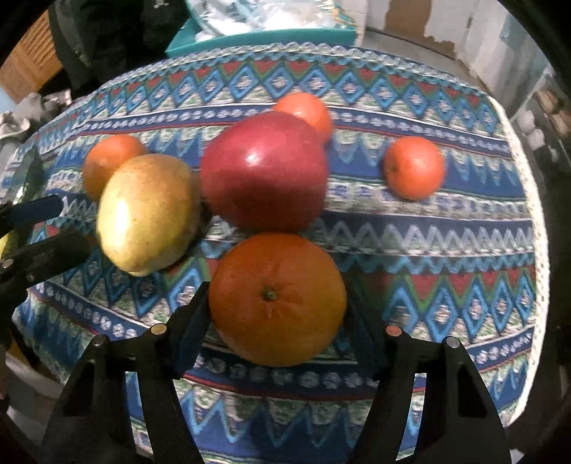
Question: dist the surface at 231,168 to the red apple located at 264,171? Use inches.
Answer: 0.6 inches

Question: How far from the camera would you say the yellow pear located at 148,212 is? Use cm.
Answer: 9.8 centimetres

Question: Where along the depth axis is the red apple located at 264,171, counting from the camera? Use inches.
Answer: 3.7 inches

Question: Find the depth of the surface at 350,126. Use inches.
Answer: 6.6 inches

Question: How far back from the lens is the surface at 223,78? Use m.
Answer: 0.187 metres

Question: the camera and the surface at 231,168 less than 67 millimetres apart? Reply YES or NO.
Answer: NO

